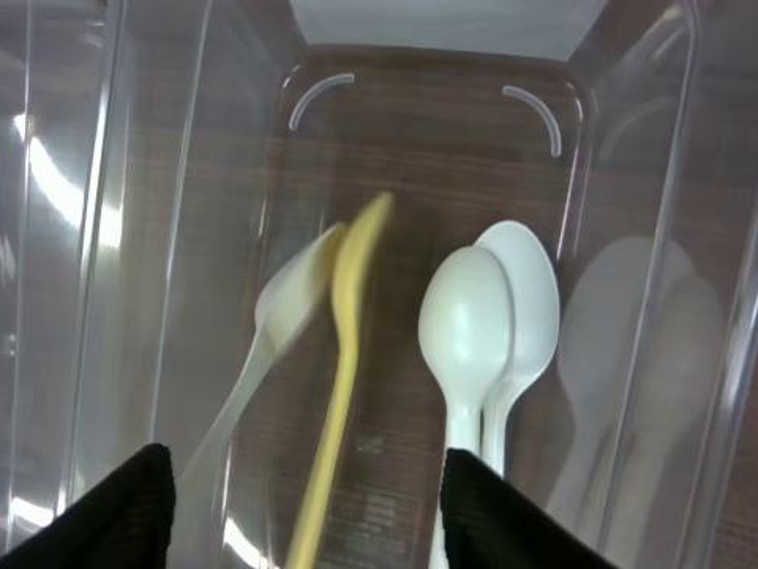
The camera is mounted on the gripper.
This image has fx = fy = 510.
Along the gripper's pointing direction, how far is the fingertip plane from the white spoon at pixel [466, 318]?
About 95 mm, forward only.

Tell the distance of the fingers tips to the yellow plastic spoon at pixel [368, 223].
My estimate: 124 mm.

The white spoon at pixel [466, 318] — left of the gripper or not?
No

